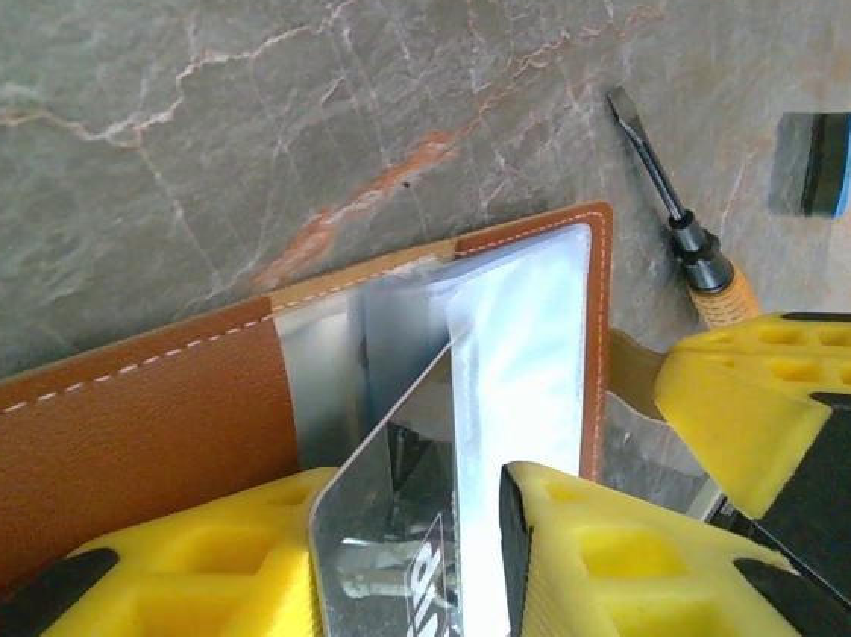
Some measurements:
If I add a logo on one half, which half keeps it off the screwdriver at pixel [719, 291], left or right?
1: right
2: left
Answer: 2
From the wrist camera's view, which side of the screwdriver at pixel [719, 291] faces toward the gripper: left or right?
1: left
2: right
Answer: 1
